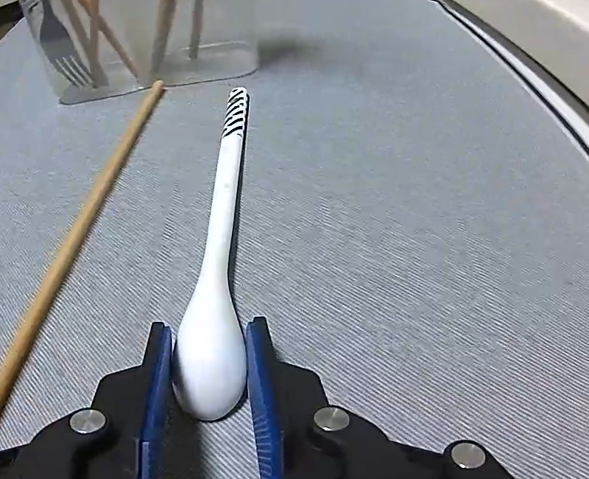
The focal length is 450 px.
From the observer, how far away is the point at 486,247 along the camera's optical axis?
15.2 centimetres

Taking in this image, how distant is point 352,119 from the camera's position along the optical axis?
21.7cm

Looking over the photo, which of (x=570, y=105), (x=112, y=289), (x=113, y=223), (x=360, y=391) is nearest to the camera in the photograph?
(x=360, y=391)

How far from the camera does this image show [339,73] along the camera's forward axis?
254 millimetres

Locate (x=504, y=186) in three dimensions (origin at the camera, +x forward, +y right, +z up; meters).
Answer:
(0.174, 0.089, 0.021)

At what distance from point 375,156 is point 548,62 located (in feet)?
0.423

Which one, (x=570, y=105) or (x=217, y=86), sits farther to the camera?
(x=217, y=86)

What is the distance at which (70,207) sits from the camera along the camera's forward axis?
18.4 centimetres

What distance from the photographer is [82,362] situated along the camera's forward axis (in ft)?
0.420

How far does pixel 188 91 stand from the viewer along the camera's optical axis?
25.6 cm

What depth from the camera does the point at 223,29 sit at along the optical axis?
0.817ft

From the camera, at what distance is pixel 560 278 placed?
0.139 meters

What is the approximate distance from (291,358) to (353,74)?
18.2cm

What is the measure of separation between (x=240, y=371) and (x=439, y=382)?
56 mm

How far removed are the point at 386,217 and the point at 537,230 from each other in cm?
6.1

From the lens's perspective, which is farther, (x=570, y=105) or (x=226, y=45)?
(x=226, y=45)

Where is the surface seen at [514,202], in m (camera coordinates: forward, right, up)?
(0.167, 0.090, 0.014)
